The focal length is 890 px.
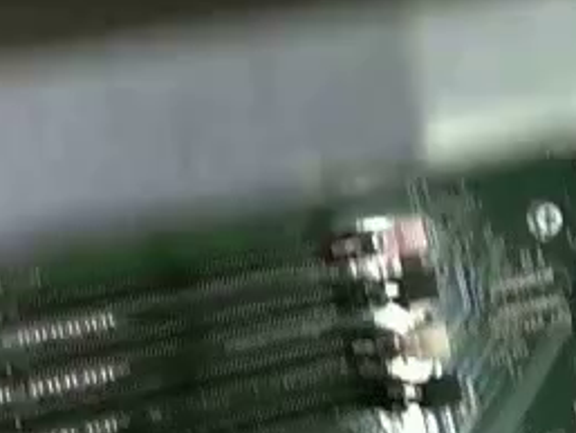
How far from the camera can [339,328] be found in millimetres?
190

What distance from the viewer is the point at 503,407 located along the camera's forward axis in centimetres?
20.1

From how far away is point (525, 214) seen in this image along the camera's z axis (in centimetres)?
20.6

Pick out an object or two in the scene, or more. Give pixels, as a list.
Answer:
- case wall (135, 72)

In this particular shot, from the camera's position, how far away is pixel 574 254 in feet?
0.68

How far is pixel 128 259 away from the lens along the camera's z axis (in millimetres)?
181

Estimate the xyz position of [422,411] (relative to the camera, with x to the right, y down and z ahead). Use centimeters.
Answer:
(2.8, 4.1, 19.6)

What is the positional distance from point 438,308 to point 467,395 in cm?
2.8

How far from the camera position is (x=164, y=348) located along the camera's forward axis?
181 millimetres

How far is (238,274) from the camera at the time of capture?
18.6cm

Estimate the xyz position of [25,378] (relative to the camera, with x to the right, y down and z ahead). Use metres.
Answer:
(-0.052, 0.032, 0.174)

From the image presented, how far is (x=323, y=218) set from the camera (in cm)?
19.1
